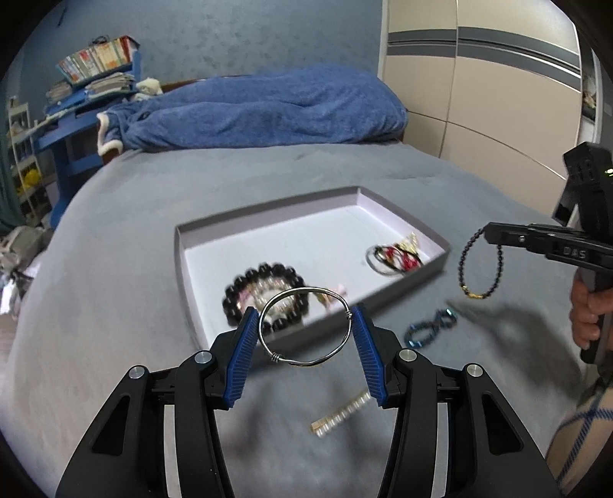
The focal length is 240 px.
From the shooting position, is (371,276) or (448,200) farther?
(448,200)

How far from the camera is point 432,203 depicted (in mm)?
454

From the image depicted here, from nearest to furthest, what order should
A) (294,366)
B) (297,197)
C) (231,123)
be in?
(294,366) < (297,197) < (231,123)

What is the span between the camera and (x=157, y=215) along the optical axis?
1.152 ft

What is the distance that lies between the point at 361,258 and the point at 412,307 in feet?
0.29

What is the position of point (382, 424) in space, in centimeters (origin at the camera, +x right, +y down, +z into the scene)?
(5.4, 12.3, 13.1)

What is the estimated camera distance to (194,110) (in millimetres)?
758

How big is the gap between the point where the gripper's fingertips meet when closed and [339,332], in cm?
8.1

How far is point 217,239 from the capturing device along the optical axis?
296 millimetres

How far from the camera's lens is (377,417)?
136 mm

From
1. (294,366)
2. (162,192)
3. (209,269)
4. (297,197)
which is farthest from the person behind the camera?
(162,192)

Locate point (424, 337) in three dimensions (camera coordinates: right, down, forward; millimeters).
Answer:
(110, 79, 193)

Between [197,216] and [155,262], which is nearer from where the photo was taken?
[155,262]

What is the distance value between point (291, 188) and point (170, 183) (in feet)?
0.96

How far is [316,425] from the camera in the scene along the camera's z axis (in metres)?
0.13

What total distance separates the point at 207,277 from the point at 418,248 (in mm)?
275

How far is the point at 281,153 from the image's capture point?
65.8 cm

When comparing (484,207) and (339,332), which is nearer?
(339,332)

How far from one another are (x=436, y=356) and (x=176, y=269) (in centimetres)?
25.3

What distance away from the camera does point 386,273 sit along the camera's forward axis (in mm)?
262

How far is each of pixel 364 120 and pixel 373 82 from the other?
0.908 feet

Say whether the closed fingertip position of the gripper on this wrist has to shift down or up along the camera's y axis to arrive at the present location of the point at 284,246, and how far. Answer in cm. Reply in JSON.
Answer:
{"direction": "up", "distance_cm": 4.4}

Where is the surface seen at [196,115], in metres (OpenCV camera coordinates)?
(-0.446, -0.558, 0.761)

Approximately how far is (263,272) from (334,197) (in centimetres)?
18.8

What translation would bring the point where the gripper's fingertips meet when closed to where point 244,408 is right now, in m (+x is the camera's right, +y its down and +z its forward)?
(-0.045, 0.077, 0.009)

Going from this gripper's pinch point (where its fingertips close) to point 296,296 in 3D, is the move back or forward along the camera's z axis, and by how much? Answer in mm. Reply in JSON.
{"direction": "forward", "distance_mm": 87}

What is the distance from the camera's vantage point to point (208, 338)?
18.2 centimetres
